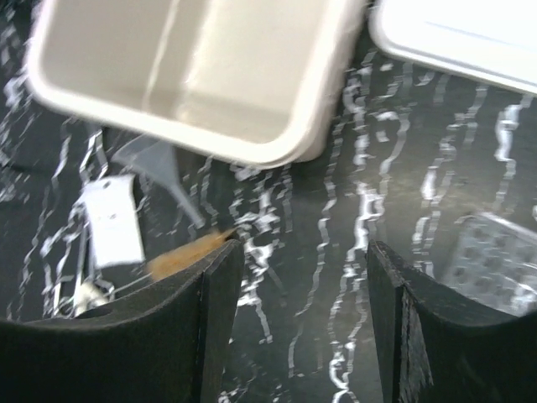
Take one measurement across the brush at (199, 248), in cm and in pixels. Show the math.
Real size ≈ 9.4 cm
Edges: (148, 273), (231, 234)
Size in pixels = √((231 - 148)² + (273 - 234)²) = 92 px
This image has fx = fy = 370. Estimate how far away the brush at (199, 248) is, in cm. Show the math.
Distance = focal length × real size / size in pixels = 370 × 9.4 / 92 = 37.8 cm
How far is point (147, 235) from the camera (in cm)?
39.1
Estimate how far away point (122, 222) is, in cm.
39.0
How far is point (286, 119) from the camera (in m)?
0.364
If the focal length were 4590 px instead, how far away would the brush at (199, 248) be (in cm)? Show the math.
Distance = focal length × real size / size in pixels = 4590 × 9.4 / 92 = 469.0 cm
